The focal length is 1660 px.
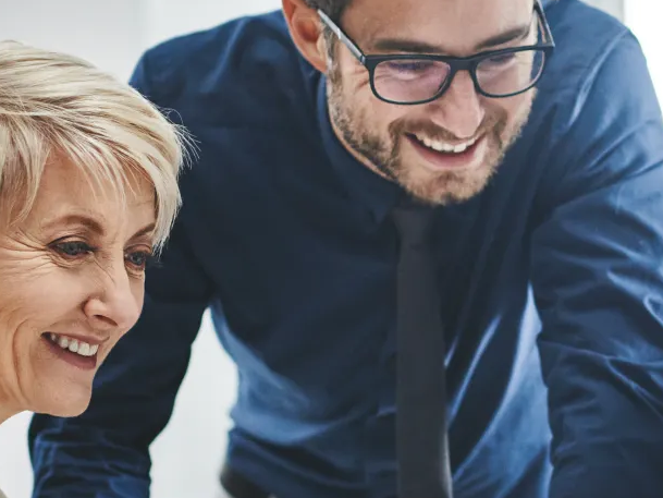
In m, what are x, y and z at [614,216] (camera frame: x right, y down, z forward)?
(0.35, -0.04, 2.06)

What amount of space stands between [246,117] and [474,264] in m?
0.35

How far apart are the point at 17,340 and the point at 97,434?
1.88 ft

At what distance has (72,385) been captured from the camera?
5.61ft

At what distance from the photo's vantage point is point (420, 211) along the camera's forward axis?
2.14m

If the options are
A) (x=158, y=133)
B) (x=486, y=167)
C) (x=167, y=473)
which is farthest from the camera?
(x=167, y=473)

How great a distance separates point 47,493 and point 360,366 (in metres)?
0.43

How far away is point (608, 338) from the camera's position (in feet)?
6.61

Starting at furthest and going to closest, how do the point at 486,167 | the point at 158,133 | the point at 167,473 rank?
the point at 167,473
the point at 486,167
the point at 158,133

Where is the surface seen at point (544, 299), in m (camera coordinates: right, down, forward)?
(0.27, 0.06, 2.08)

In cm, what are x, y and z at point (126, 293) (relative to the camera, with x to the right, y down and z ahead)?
(-20, 5, 173)

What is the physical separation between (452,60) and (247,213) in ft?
1.13

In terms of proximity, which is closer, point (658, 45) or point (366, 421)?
point (366, 421)

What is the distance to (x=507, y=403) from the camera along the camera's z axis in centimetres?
219

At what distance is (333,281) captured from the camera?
2.17 m

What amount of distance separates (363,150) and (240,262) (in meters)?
0.22

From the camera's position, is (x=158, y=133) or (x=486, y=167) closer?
(x=158, y=133)

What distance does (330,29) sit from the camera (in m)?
2.10

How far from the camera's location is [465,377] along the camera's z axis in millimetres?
2178

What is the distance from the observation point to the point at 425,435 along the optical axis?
216 cm

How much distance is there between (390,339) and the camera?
217 cm

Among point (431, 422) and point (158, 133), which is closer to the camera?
point (158, 133)

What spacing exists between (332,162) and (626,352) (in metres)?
0.45
